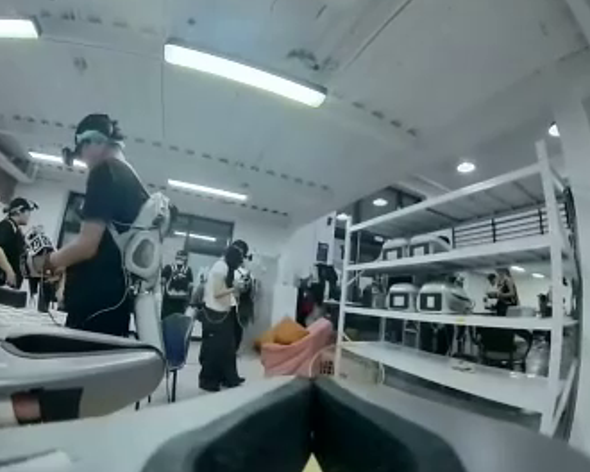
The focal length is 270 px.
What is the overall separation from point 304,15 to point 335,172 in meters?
2.493

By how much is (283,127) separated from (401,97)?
1.366m

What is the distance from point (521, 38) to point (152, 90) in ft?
11.006

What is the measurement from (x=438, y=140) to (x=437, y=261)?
5.046 feet

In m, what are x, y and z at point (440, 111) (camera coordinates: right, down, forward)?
(1.449, -1.267, 2.345)

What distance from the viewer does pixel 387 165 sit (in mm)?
3363

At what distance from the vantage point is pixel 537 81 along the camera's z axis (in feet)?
5.177

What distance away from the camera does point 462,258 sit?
5.367 ft

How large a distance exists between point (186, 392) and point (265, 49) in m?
3.354

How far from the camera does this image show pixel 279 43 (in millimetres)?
1885

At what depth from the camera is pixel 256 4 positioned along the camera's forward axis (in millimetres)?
1554

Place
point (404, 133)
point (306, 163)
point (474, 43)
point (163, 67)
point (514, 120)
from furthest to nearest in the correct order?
1. point (306, 163)
2. point (404, 133)
3. point (163, 67)
4. point (514, 120)
5. point (474, 43)

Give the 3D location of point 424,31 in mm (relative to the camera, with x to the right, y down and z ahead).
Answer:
(912, -1500, 1546)

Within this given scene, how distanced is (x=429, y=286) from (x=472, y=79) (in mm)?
1846

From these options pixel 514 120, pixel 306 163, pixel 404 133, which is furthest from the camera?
pixel 306 163

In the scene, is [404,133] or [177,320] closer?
[177,320]

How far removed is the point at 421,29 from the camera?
153.9cm

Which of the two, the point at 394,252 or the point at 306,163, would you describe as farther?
the point at 306,163

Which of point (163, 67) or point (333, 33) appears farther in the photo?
point (163, 67)

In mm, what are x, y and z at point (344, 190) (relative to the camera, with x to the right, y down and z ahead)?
(805, -756, 4333)

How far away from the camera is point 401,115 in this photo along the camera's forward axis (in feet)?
8.290

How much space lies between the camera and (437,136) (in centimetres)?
264.0

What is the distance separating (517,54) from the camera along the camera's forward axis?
1.464 metres
